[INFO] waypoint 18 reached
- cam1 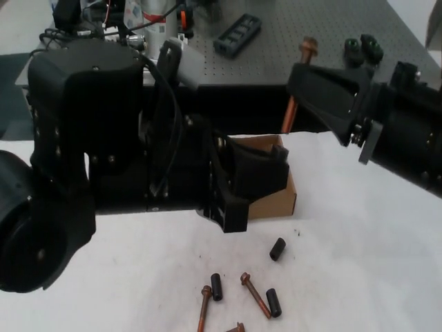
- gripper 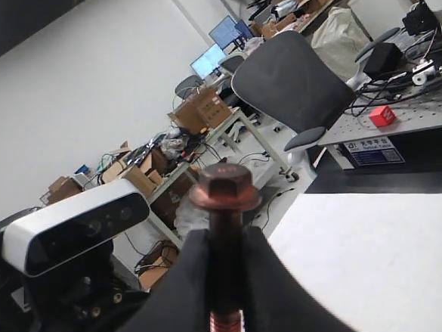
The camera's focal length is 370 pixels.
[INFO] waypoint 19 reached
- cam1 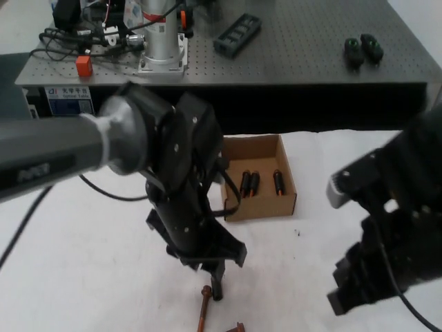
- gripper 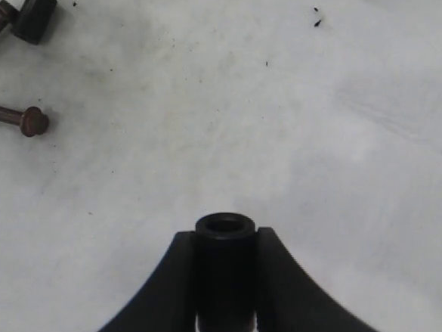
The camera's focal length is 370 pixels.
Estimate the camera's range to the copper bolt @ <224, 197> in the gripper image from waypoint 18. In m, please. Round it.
0.1
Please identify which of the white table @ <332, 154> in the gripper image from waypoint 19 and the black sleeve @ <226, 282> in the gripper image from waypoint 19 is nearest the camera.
black sleeve
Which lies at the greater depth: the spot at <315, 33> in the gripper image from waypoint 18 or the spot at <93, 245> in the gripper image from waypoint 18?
spot at <315, 33> in the gripper image from waypoint 18
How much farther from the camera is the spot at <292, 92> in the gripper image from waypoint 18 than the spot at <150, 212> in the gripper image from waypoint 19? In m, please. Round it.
1.0
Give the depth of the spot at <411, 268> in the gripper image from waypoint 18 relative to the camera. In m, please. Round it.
0.5
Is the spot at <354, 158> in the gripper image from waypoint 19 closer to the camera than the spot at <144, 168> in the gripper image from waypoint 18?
Yes.
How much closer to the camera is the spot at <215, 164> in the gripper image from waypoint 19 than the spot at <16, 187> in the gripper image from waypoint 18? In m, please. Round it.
2.0
